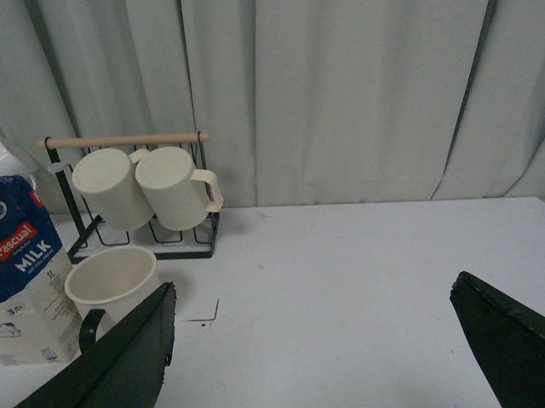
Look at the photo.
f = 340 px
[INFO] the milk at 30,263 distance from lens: 32 cm
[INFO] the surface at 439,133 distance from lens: 55 cm
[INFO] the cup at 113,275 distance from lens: 42 cm
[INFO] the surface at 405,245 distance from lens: 54 cm
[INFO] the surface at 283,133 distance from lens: 55 cm
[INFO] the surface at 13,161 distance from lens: 47 cm
